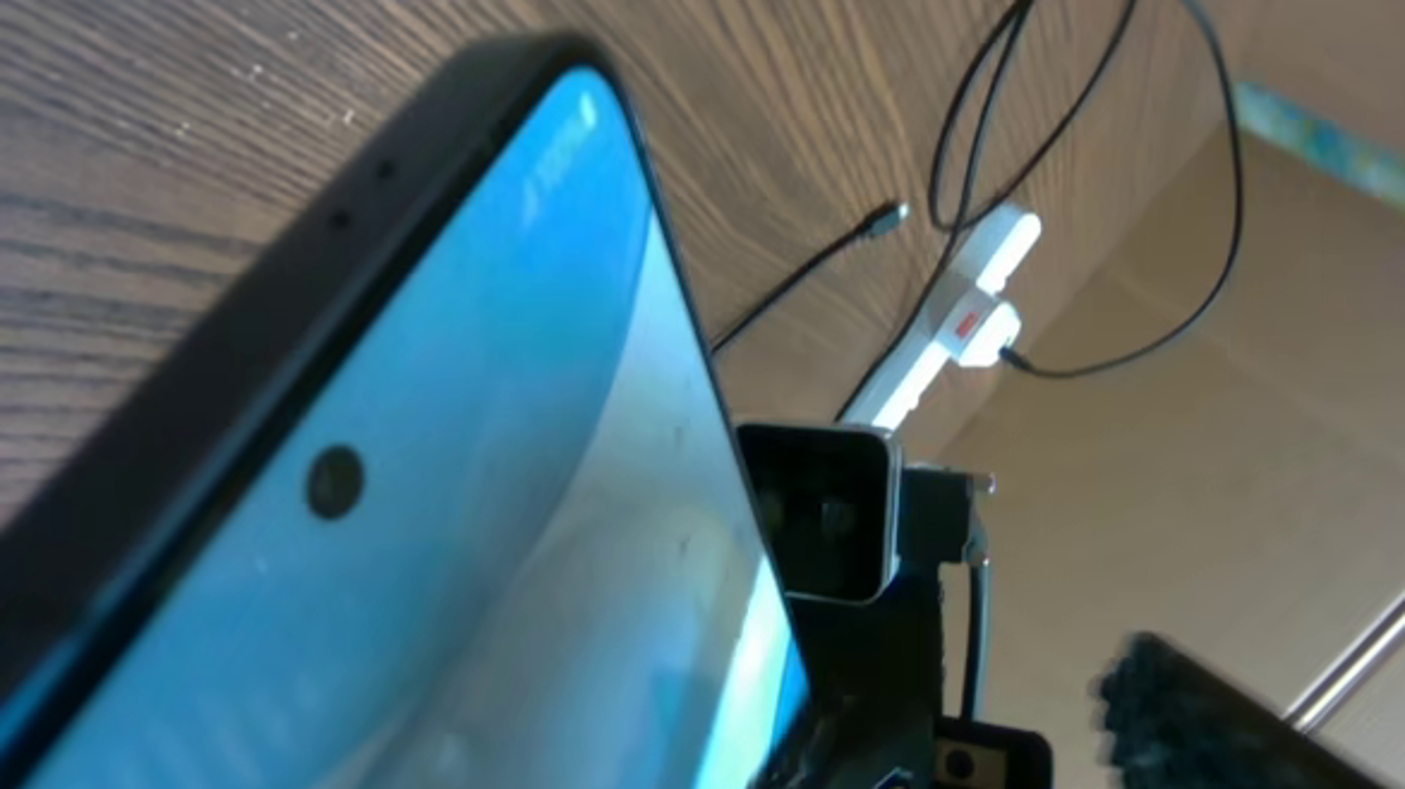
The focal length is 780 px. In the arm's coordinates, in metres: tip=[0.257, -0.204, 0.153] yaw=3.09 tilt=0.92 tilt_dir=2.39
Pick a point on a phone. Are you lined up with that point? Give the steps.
Phone: at (519, 660)
Spot straight below the gripper: (199, 76)
Error right in the picture ~ -0.018 m, after correcting for the viewing angle (in raw pixels, the point is right of the landing spot)
Error up in the picture ~ 0.038 m, after correcting for the viewing angle (in raw pixels, the point is below the landing spot)
Picture right, in the arm's axes = (cos(yaw), sin(yaw)) = (cos(3.09), sin(3.09)) = (-0.999, 0.052)
Picture up, in the arm's axes = (-sin(yaw), cos(yaw)) = (-0.052, -0.999)
Move = error right * picture right + error up * picture up = -0.018 * (-0.999, 0.052) + 0.038 * (-0.052, -0.999) = (0.016, -0.039) m
Goal = tip + move = (0.257, -0.204) + (0.016, -0.039) = (0.273, -0.243) m
Distance to move = sqrt(0.016**2 + (-0.039)**2) = 0.042 m
Lined up (within 0.02 m)? 0.042 >= 0.02, so no
